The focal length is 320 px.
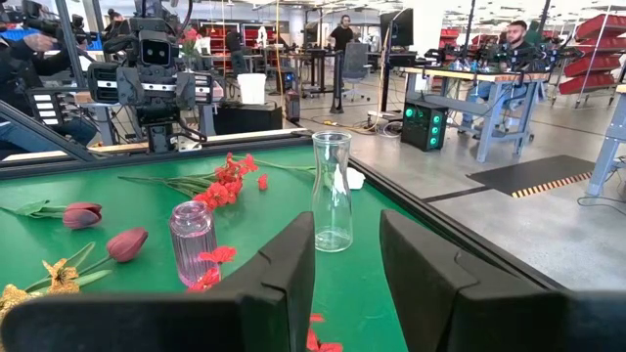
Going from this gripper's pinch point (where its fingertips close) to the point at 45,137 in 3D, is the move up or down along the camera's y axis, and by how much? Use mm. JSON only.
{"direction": "up", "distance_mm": 88}

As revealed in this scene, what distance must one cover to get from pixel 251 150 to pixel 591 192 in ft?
9.303

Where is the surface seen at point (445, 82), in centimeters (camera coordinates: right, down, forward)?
(143.0, -97.4, 337.3)

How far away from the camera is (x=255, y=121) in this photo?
2599mm

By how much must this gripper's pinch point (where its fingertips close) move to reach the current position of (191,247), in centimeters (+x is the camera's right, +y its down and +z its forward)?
(-13.2, 5.6, 21.1)

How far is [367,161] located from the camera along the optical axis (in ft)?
9.867

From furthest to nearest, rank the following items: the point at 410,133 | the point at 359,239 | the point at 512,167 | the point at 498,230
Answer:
the point at 410,133
the point at 512,167
the point at 498,230
the point at 359,239

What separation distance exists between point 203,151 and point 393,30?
3.531 metres

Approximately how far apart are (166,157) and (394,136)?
11.124ft

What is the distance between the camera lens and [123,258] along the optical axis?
14.09 inches

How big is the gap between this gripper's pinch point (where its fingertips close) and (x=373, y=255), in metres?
0.292

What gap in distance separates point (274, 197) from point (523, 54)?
3.401 meters

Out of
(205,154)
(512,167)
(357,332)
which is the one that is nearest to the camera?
(357,332)

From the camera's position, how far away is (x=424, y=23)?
3506 millimetres

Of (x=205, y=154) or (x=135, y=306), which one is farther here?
(x=205, y=154)

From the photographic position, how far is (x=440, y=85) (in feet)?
11.482

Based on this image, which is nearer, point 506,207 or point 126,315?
point 126,315

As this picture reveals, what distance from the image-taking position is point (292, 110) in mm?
4358

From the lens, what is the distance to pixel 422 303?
7.2 cm

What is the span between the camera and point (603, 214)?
2121 millimetres

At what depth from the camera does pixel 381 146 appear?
3.449 meters

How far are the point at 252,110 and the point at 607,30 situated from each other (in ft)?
16.775

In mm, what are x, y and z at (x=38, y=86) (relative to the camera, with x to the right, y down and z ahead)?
(-1494, -478, 1722)

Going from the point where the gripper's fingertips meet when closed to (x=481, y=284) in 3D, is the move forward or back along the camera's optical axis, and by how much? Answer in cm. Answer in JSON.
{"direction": "back", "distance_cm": 5.0}

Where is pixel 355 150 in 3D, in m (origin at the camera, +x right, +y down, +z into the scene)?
(0.462, -0.250, 3.342)

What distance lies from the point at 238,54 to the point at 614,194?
4.202 meters

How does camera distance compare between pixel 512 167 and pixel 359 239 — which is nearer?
pixel 359 239
